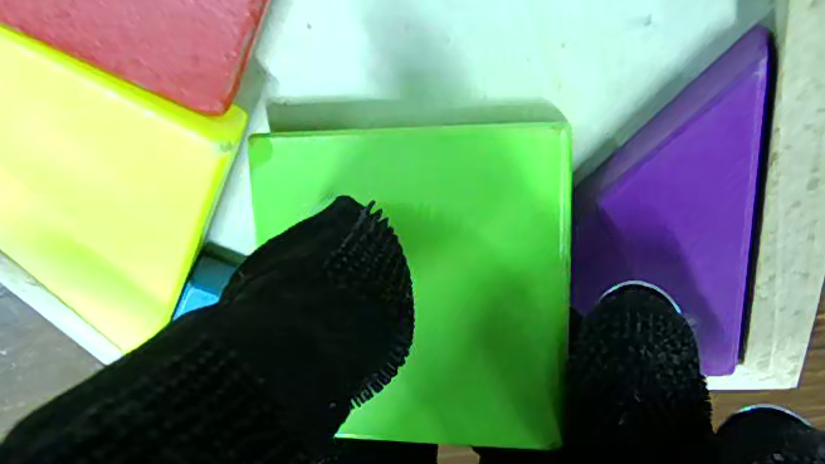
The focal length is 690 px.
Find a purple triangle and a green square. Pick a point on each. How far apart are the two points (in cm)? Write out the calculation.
Purple triangle: at (681, 205), depth: about 9.7 cm
Green square: at (440, 255), depth: about 10.8 cm
Difference across the image: about 3.5 cm
Depth difference = 10.8 - 9.7 = 1.1 cm
Total distance = sqrt(difference across the image^2 + depth difference^2) = sqrt(3.5^2 + 1.1^2) = 3.7 cm
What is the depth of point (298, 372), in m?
0.070
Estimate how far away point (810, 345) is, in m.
0.138
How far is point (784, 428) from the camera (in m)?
0.093
